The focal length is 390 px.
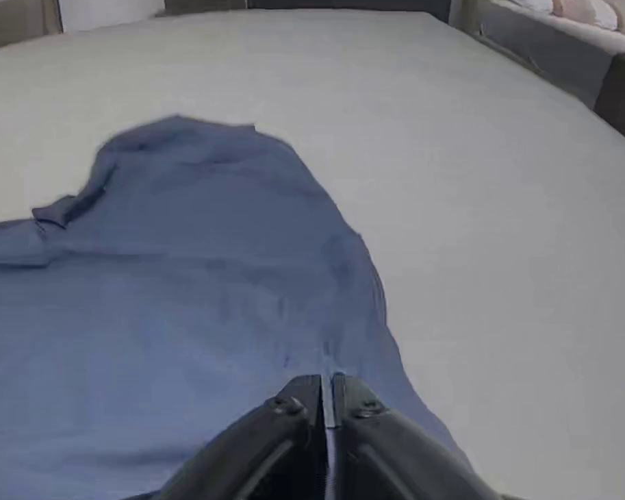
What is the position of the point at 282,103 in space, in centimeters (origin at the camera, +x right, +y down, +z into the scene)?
(-3.6, -16.8, 42.5)

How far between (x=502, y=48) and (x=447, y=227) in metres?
2.34

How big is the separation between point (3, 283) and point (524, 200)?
0.39 m

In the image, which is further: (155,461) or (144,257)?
(144,257)

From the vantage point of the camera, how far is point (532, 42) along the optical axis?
1675mm

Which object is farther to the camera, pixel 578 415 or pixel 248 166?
pixel 248 166

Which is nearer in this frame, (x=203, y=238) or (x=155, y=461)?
(x=155, y=461)

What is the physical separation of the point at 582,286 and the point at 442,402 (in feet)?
0.45

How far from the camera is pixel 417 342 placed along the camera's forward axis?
7.60 inches

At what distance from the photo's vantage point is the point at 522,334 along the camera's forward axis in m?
0.19

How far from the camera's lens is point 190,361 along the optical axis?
178 millimetres

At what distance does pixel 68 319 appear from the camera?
7.46 inches

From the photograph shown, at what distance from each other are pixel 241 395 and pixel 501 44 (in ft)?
8.34

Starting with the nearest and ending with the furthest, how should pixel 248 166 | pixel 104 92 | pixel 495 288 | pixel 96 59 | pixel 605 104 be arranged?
pixel 495 288 < pixel 248 166 < pixel 104 92 < pixel 96 59 < pixel 605 104

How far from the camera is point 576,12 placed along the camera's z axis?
5.852 ft

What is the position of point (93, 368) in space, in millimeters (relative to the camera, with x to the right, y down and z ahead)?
(-109, 61, 170)

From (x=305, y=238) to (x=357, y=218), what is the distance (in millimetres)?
47

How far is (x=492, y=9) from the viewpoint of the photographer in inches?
79.23

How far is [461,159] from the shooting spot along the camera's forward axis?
1.094 ft

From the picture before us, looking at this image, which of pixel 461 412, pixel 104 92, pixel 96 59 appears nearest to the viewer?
pixel 461 412

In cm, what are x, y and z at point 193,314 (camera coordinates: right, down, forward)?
(-6.3, 3.5, 19.8)

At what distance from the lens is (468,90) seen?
490 millimetres

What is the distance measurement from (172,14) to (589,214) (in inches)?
73.81
